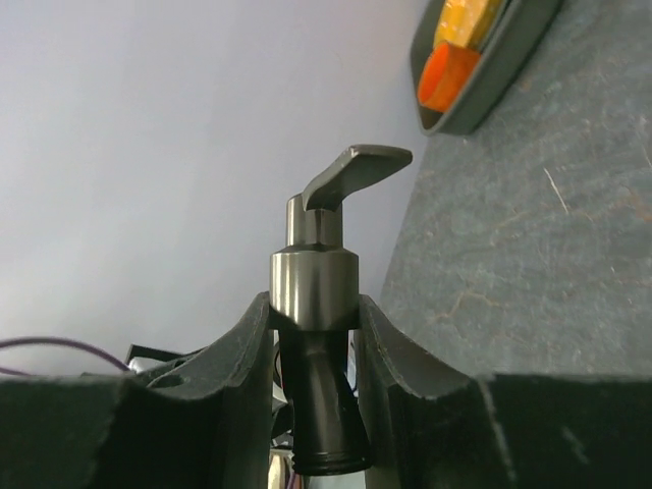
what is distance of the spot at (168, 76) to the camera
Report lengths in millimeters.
I'd say 721 millimeters.

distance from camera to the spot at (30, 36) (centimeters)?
Maybe 67.7 centimeters.

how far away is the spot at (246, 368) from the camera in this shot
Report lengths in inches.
3.2 inches or so.

